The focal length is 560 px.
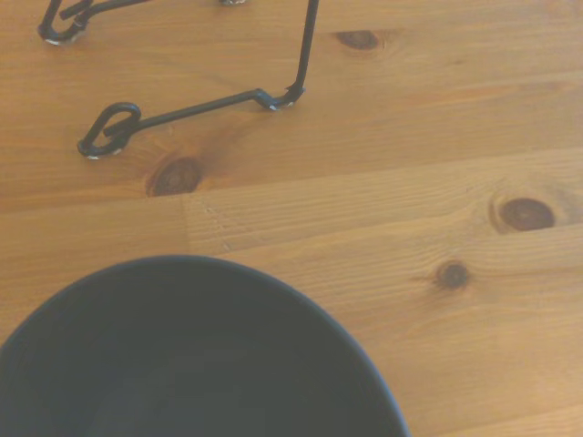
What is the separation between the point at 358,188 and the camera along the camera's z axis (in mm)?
308

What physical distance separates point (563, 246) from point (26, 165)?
0.948ft

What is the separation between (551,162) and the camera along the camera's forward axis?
0.331 metres

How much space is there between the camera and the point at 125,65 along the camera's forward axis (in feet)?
1.028

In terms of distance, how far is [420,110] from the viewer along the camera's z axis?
0.331 m

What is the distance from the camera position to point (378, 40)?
0.343m

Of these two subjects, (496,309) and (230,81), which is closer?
(496,309)

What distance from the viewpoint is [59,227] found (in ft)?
0.913

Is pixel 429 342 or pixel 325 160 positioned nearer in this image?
pixel 429 342

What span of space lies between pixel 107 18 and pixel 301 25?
4.41 inches

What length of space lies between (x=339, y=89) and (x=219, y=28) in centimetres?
7.9

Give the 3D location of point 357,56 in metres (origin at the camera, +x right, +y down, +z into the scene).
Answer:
(0.041, -0.099, 0.337)

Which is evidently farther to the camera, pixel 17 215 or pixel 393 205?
pixel 393 205

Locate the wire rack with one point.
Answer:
[191,108]

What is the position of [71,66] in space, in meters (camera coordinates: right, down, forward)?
(-0.119, -0.085, 0.308)

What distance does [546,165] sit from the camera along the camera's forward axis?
330mm

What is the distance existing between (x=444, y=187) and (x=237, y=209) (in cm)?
11.7

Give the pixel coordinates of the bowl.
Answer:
(191, 364)

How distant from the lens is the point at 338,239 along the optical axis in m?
0.296
